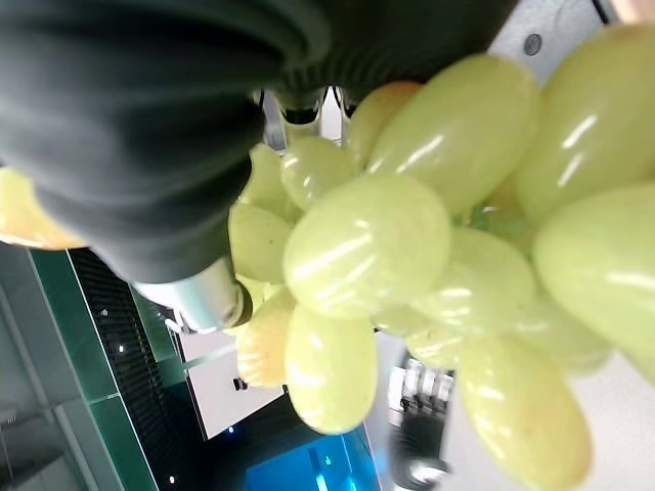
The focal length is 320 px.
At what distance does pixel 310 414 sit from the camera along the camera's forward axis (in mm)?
78

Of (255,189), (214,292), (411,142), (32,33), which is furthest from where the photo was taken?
(255,189)

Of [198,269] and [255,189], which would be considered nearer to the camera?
[198,269]

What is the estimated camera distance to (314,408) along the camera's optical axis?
0.077 meters

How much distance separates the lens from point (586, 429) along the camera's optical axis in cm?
7.0

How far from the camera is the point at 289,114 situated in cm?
11.9

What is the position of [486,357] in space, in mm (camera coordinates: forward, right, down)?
(70, 37, 21)

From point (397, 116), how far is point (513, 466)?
7.8 cm

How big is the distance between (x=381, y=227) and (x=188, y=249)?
0.039 metres

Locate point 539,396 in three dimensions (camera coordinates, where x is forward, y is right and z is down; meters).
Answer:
(0.067, 0.046, 0.028)

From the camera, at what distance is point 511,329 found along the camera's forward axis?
65 millimetres

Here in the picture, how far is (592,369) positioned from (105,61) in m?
0.102

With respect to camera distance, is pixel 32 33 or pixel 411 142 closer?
pixel 32 33

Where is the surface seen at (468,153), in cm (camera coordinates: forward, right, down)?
(5.7, 2.7, -1.9)

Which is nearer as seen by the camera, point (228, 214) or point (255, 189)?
point (228, 214)

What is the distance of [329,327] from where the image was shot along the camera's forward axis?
0.073 meters

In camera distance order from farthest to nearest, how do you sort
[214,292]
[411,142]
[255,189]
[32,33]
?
[255,189]
[214,292]
[411,142]
[32,33]

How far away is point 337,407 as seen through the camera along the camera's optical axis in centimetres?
7.7

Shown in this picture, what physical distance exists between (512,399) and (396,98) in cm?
6.9

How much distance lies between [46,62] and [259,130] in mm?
31

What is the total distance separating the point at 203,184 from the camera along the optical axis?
2.33 inches

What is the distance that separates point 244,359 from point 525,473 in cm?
7.9

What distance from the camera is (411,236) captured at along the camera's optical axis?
0.176 feet
